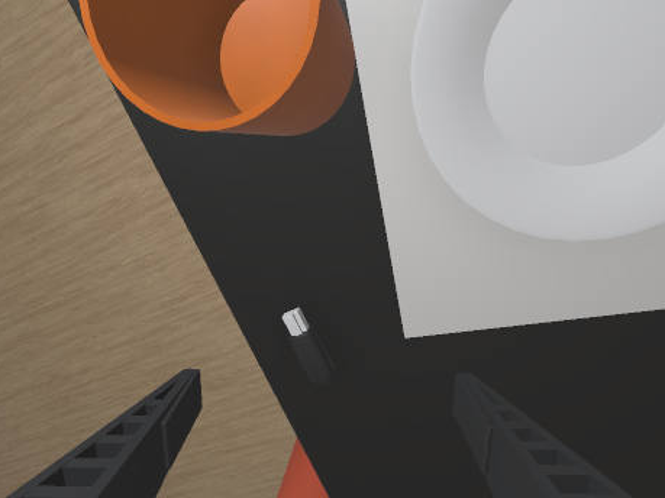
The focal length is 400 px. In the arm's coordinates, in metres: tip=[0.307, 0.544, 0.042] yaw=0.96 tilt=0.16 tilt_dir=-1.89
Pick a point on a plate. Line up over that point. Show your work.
Plate: at (564, 99)
Spot straight below the gripper: (357, 279)
Offset right in the picture ≈ 0.104 m
Offset up in the picture ≈ 0.109 m
Picture right, in the arm's axes = (cos(yaw), sin(yaw)) = (cos(0.96), sin(0.96)) = (0.574, 0.819)
Picture up, in the arm's axes = (-sin(yaw), cos(yaw)) = (-0.819, 0.574)
Move = offset right × picture right + offset up × picture up = 0.104 × (0.574, 0.819) + 0.109 × (-0.819, 0.574) = (-0.030, 0.148) m
Target = tip + move = (0.307, 0.544) + (-0.030, 0.148) = (0.277, 0.692) m
Distance to move = √((-0.030)² + 0.148²) = 0.151 m
Already lined up (within 0.02 m)? 0.151 ≥ 0.02, so no
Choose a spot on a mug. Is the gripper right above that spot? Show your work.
Mug: at (223, 49)
Spot straight below the gripper: (357, 279)
Offset right in the picture ≈ -0.081 m
Offset up in the picture ≈ 0.135 m
Picture right, in the arm's axes = (cos(yaw), sin(yaw)) = (cos(0.96), sin(0.96)) = (0.574, 0.819)
Picture up, in the arm's axes = (-sin(yaw), cos(yaw)) = (-0.819, 0.574)
Move = offset right × picture right + offset up × picture up = -0.081 × (0.574, 0.819) + 0.135 × (-0.819, 0.574) = (-0.157, 0.011) m
Target = tip + move = (0.307, 0.544) + (-0.157, 0.011) = (0.150, 0.555) m
Distance to move = √((-0.157)² + 0.011²) = 0.157 m
Lined up (within 0.02 m)? 0.157 ≥ 0.02, so no
